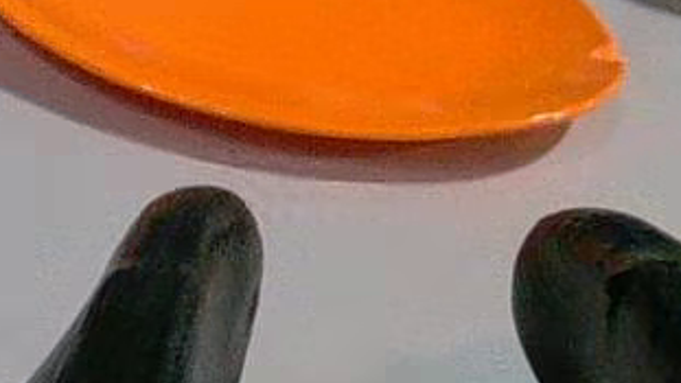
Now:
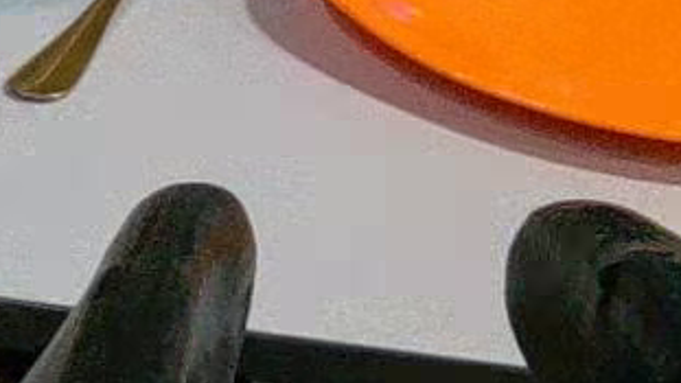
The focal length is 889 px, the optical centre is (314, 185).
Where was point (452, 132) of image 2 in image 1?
[98, 133]
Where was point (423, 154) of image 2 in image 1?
[60, 160]
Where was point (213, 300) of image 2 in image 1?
on the gripper
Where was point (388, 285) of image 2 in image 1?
out of view
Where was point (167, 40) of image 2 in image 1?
out of view
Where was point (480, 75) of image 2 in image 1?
[133, 68]
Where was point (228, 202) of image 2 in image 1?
on the gripper
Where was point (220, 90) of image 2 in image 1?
out of view
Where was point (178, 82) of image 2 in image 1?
out of view
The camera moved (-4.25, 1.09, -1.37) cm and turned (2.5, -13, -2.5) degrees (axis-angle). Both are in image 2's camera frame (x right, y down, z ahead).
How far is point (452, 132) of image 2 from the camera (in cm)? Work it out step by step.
Match in image 1: (98, 133)
Lens distortion: small
With the camera's turn undone = (98, 133) rotated by (-2.5, 13, 2.5) degrees = (306, 168)
Disparity in x = 306 - 452 = -146 px
Pixels from centre = 306 - 314 = -8 px
Depth = (focal length · move right - pixels from centre · move ahead) / disparity = (889 · (-4.25) - (-8) · (-1.37)) / (-146) = (-3778.25 - 10.96) / (-146) = -3789.21 / (-146) = 26.0 cm
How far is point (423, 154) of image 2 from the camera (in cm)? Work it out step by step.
Match in image 1: (60, 160)
Lens distortion: small
With the camera's turn undone = (60, 160) rotated by (-2.5, 13, 2.5) degrees = (269, 193)
Disparity in x = 269 - 423 = -154 px
Pixels from centre = 269 - 314 = -45 px
Depth = (focal length · move right - pixels from centre · move ahead) / disparity = (889 · (-4.25) - (-45) · (-1.37)) / (-154) = (-3778.25 - 61.65) / (-154) = -3839.9 / (-154) = 24.9 cm
